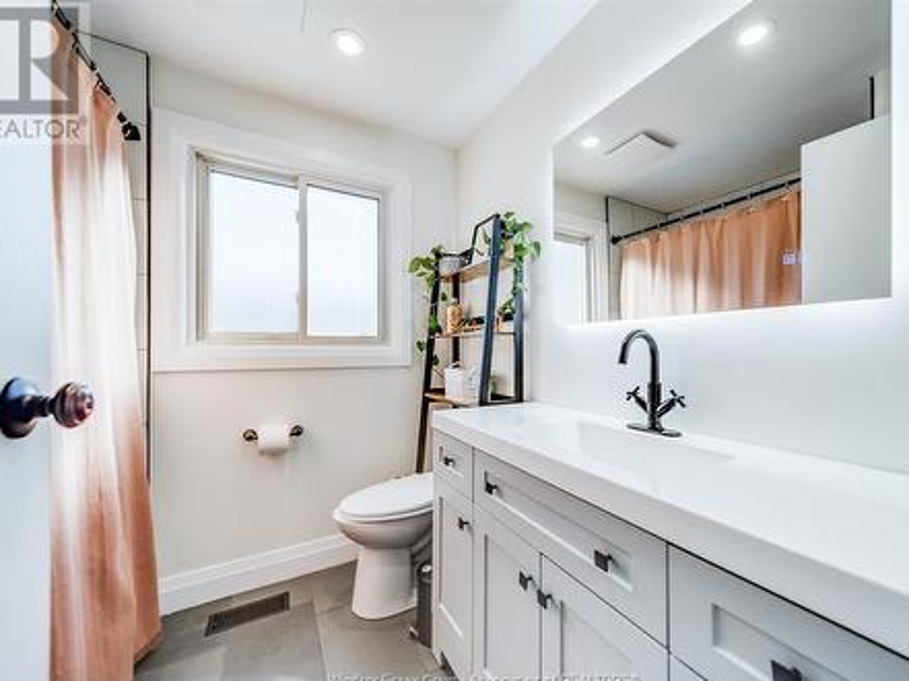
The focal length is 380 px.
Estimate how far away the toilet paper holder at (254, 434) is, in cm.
176.0
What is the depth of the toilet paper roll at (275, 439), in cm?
175.7
